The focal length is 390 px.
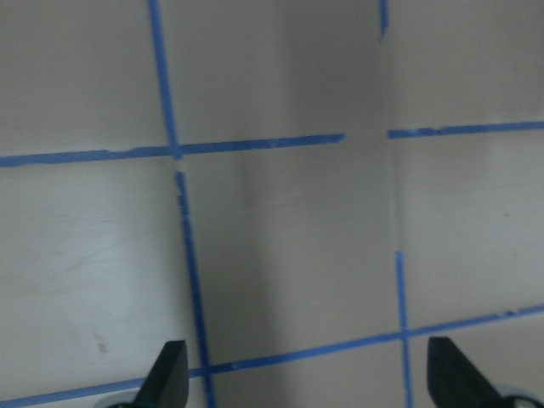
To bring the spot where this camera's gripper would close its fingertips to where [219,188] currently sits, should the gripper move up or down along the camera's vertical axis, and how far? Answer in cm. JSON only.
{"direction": "up", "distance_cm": 7.6}

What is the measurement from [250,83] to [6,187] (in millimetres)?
257

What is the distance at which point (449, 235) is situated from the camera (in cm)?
48.3

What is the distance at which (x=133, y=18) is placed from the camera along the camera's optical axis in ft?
1.245

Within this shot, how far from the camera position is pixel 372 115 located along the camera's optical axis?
17.52 inches

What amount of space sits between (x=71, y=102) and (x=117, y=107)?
4.1cm

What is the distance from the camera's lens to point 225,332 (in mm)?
435

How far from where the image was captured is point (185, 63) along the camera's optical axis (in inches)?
15.55

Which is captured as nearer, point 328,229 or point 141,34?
point 141,34

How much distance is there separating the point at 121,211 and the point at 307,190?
0.644ft

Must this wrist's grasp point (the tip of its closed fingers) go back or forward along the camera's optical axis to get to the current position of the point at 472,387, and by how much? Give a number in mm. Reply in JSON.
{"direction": "back", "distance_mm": 48}

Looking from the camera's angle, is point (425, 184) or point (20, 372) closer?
point (20, 372)

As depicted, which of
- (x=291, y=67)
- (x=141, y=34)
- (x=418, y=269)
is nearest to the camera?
(x=141, y=34)

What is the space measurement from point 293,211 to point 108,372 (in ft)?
0.852

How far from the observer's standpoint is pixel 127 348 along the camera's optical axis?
16.31 inches

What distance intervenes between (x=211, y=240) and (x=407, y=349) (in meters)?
0.279

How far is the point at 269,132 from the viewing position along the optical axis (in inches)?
16.58

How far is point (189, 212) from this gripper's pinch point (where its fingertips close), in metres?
0.276

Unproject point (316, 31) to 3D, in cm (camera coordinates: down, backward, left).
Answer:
(-18.6, -42.1, -4.5)

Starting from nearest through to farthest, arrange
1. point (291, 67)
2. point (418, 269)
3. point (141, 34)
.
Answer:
point (141, 34), point (291, 67), point (418, 269)

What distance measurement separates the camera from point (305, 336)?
45.6 centimetres

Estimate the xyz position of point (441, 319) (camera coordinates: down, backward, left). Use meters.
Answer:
(0.142, -0.493, -0.209)

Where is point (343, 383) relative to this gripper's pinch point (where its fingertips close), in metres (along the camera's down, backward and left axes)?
(0.156, -0.312, -0.071)

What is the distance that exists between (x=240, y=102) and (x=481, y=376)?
348 millimetres

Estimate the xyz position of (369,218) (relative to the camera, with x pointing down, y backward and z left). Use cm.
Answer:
(1.5, -45.7, -11.0)

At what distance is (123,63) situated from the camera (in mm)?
382

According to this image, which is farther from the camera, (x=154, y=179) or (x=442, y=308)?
(x=442, y=308)
